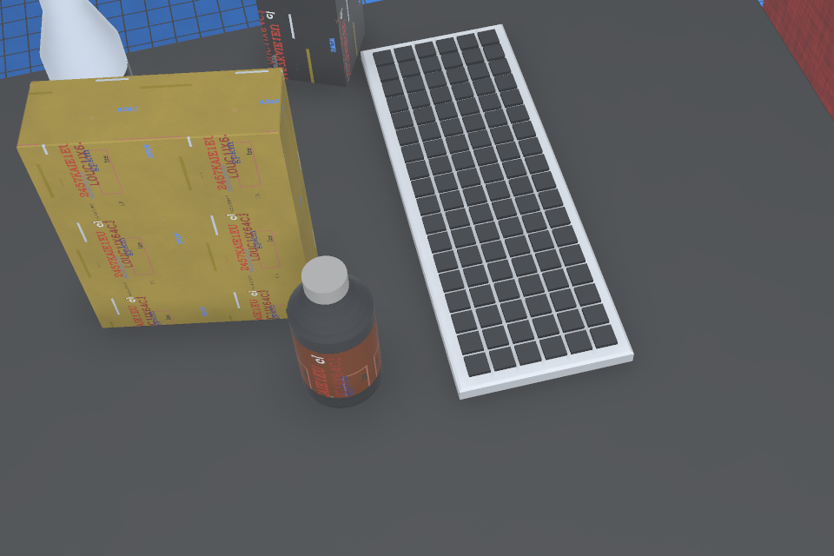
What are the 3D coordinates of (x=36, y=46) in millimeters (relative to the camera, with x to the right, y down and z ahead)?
(-644, -391, 2000)

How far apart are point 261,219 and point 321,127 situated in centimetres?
23.2

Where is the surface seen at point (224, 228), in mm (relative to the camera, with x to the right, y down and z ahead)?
(-131, -34, 808)

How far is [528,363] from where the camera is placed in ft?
2.793

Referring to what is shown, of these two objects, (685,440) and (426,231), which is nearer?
(685,440)

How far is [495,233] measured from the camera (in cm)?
91.8

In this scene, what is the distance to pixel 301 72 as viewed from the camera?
1.036 m

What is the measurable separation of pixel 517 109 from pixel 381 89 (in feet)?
0.390

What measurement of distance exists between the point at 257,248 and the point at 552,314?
22.3cm

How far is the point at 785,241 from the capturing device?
92.2 centimetres

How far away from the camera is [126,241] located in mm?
816

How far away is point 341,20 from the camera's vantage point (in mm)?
989

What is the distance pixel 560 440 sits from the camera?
0.831m

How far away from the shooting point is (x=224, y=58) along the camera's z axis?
1067mm

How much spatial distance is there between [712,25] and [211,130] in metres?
0.531

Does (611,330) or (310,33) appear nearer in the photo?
(611,330)

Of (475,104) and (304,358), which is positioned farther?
(475,104)

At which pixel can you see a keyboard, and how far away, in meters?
(491, 215), 0.929 meters
